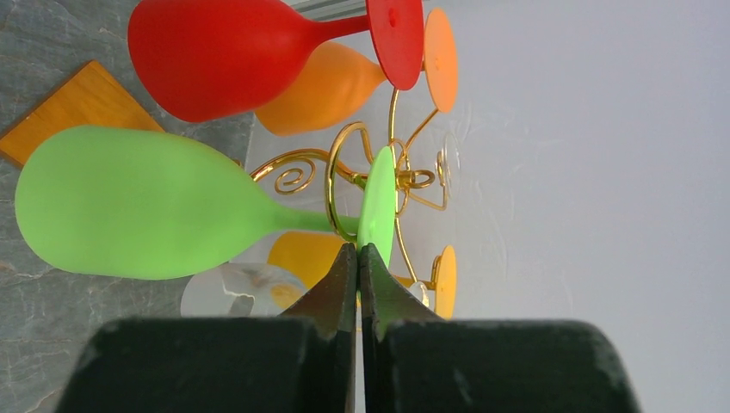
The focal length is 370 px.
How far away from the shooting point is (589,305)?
383mm

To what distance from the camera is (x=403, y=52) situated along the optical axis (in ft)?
0.66

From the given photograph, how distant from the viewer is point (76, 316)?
36.6 cm

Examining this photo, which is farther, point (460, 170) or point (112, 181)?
point (460, 170)

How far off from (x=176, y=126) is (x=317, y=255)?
0.26 m

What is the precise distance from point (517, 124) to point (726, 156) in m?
0.20

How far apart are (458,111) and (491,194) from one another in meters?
0.12

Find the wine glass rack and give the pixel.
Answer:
[344, 168]

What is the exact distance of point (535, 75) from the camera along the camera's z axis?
46.0 centimetres

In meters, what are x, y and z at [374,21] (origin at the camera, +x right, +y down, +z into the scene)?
(0.005, -0.088, 0.174)

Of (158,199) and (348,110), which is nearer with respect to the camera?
(158,199)

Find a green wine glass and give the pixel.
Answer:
(139, 202)

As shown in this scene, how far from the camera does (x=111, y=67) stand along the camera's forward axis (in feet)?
1.29

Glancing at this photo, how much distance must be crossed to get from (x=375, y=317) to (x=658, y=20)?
1.730 ft

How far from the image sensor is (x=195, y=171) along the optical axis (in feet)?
0.57

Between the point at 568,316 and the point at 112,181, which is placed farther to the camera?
the point at 568,316

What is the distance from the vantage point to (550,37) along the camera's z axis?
46.2 centimetres

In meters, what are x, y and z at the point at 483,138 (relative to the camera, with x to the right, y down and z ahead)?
(0.152, -0.087, 0.470)

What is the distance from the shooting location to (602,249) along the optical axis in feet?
1.28
